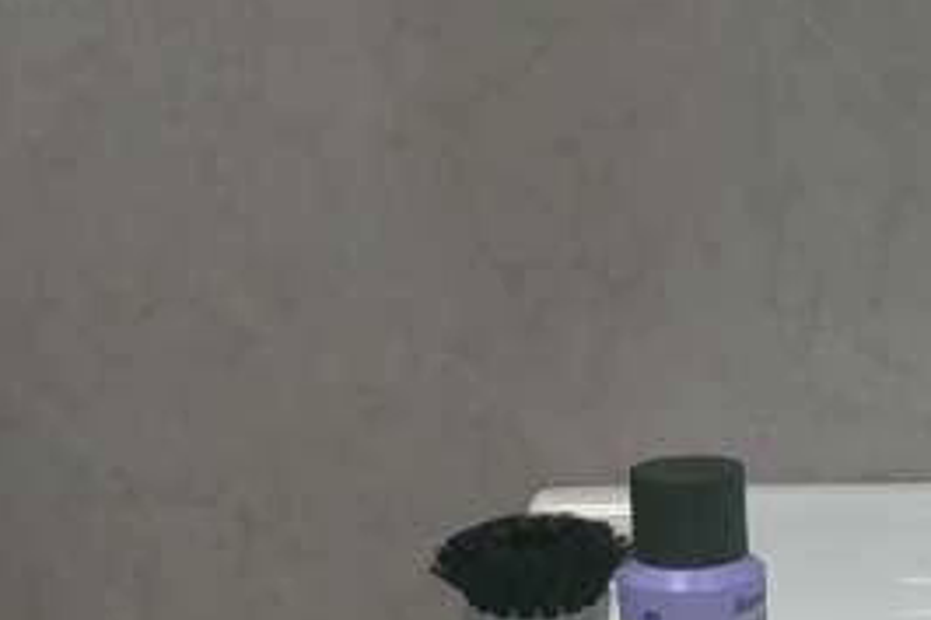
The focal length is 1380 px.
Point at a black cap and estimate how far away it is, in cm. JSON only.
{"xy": [687, 502], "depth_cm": 39.0}
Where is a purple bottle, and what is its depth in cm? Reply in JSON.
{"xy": [687, 590], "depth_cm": 39.2}
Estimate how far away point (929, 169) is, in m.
0.54
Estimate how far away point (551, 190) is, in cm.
57.2
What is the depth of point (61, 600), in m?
0.68
